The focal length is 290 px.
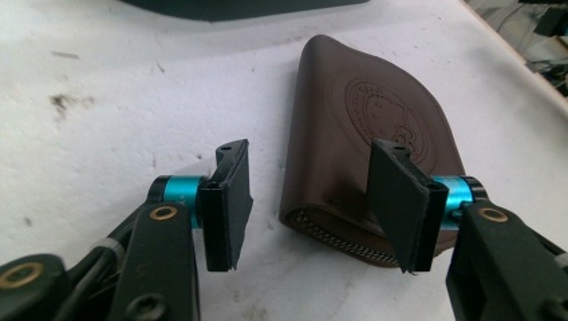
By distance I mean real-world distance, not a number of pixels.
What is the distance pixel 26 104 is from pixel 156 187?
0.063 meters

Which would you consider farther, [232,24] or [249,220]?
[232,24]

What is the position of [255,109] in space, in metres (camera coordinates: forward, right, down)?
(0.142, -0.014, -0.025)

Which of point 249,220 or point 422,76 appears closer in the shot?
point 249,220

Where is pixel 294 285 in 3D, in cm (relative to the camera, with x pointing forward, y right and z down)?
(10.6, 0.4, 4.6)

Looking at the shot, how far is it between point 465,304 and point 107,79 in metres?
0.139

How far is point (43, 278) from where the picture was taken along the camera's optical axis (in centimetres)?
5.0

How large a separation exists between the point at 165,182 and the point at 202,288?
1.52 inches

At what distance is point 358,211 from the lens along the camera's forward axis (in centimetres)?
9.9

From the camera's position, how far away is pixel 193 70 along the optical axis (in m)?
0.137

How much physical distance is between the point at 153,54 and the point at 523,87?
15.56 inches

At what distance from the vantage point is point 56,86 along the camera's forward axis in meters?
0.106

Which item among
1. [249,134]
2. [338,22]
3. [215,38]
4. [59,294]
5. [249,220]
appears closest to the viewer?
[59,294]

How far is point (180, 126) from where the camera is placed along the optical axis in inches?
4.69

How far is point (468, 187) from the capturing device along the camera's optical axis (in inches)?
3.14

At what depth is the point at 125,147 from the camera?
105 mm

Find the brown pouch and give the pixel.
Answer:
(374, 134)

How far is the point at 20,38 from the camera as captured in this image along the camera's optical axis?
0.109 m
